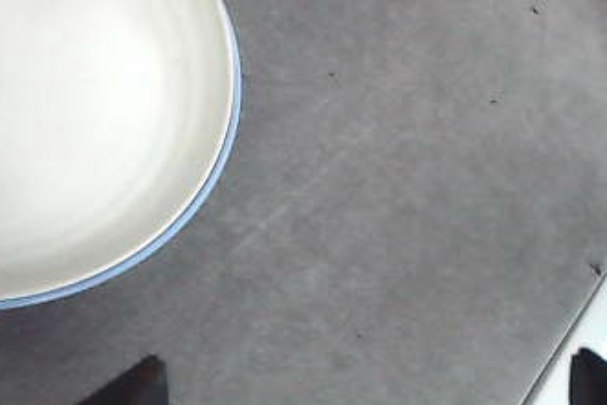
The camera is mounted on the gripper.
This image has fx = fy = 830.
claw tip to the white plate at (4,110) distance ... 24 centimetres
